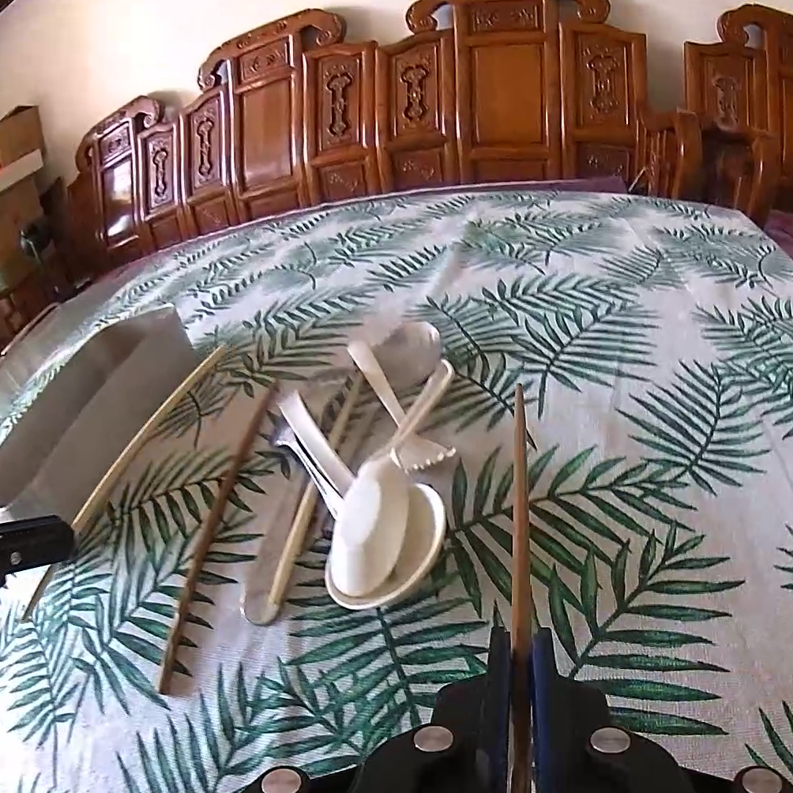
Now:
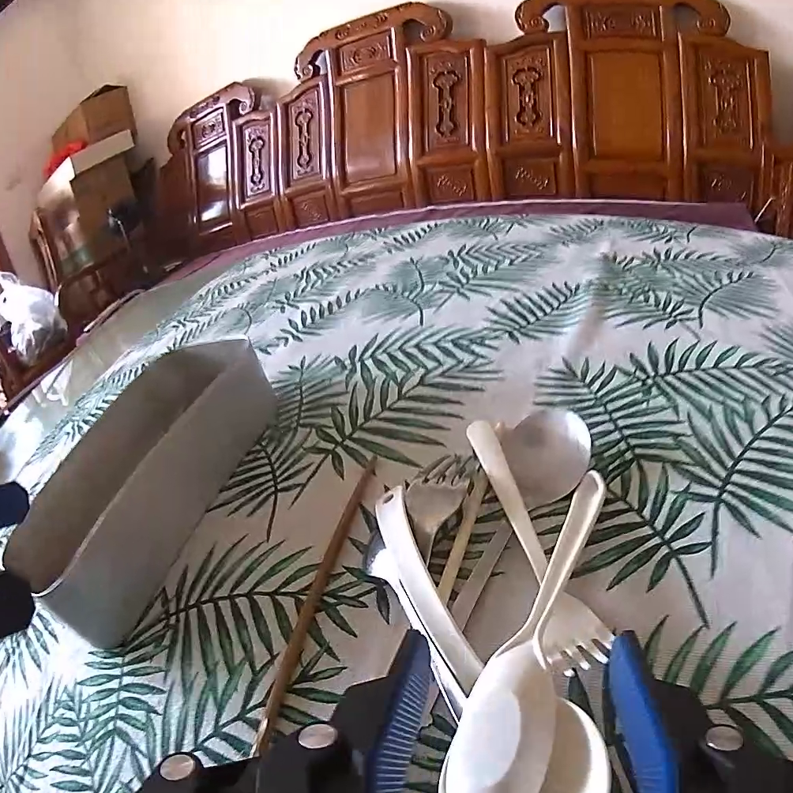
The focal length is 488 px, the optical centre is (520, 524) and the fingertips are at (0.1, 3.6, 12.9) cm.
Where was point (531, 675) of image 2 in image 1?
[388, 468]
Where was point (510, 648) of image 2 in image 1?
[374, 459]
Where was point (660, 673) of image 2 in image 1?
[498, 480]
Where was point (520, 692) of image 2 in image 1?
[379, 478]
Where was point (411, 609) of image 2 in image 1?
[305, 456]
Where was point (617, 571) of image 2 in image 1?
[462, 421]
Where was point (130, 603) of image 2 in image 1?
[81, 521]
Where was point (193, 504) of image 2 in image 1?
[132, 437]
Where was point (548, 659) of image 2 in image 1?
[404, 465]
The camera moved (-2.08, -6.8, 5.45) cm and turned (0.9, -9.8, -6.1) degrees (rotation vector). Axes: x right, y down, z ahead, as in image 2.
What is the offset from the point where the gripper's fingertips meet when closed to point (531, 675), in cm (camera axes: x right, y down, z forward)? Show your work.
In image 1: (388, 468)
Lens distortion: small
With the camera's turn undone = (388, 468) rotated by (-0.9, 9.8, 6.1) degrees = (480, 468)
Shift in y = 468 − 675 = -207 px
Pixels from centre = 468 − 524 = -56 px
Depth = (focal length × move down − pixels from centre × move ahead) ÷ shift = (488 × (-6.8) − (-56) × 5.45) ÷ (-207) = (-3318.4 − (-305.2)) ÷ (-207) = -3013.2 ÷ (-207) = 14.6 cm
Right of the camera ≈ 0.4 cm
Down from the camera ≈ 4.7 cm
Offset = (right, down, depth) − fingertips = (0.4, 4.7, 14.6) − (0.1, 3.6, 12.9) = (0.3, 1.1, 1.7) cm
Is that point where the fingertips would close? maybe
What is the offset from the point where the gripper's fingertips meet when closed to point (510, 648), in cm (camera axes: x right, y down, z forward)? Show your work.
In image 1: (374, 459)
Lens distortion: small
With the camera's turn undone = (374, 459) rotated by (-0.9, 9.8, 6.1) degrees = (468, 459)
Shift in y = 459 − 648 = -189 px
Pixels from centre = 459 − 524 = -65 px
Depth = (focal length × move down − pixels from centre × move ahead) ÷ shift = (488 × (-6.8) − (-65) × 5.45) ÷ (-189) = (-3318.4 − (-354.25)) ÷ (-189) = -2964.15 ÷ (-189) = 15.7 cm
Right of the camera = (x − centre x) × depth ÷ focal length = (510 − 520) × 15.7 ÷ 488 = -0.3 cm
Down from the camera = (y − centre y) × depth ÷ focal length = (648 − 524) × 15.7 ÷ 488 = 4.0 cm
Offset = (right, down, depth) − fingertips = (-0.3, 4.0, 15.7) − (0.1, 3.6, 12.9) = (-0.4, 0.4, 2.8) cm
Is that point where the fingertips would close? no
